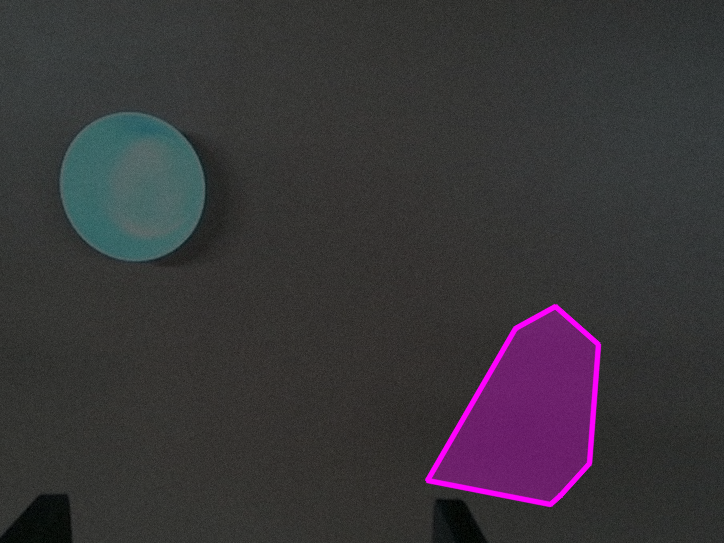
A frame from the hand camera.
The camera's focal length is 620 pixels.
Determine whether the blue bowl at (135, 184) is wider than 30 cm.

Nope

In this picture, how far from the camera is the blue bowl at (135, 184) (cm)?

~54 cm

